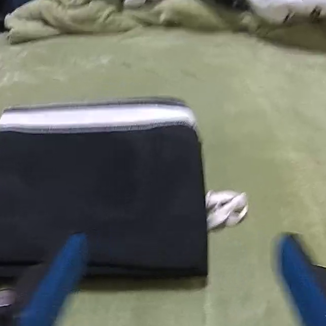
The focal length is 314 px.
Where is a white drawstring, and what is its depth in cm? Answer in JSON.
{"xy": [225, 207], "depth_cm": 34.4}
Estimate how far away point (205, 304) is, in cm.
27.3
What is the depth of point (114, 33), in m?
0.84
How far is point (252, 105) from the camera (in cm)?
53.1
